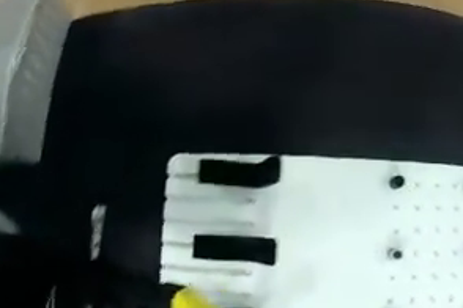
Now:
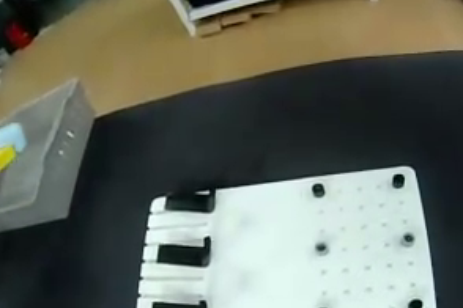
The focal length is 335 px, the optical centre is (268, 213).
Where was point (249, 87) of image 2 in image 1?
[303, 13]
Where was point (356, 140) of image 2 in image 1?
[436, 122]
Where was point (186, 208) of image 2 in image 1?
[227, 177]
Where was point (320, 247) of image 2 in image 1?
[393, 250]
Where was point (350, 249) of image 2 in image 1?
[421, 254]
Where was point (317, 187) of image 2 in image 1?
[397, 178]
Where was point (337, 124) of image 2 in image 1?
[416, 96]
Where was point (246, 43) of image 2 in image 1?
out of view
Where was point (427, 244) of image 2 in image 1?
out of view
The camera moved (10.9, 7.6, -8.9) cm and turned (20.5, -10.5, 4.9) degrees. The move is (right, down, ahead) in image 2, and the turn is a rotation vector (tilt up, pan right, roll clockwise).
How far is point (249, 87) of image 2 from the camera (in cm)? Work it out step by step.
Same point in image 1: (303, 13)
Lens distortion: too large to triangulate
Depth ≈ 43.3 cm
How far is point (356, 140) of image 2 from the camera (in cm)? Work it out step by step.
Same point in image 1: (436, 122)
Lens distortion: too large to triangulate
Depth ≈ 35.1 cm
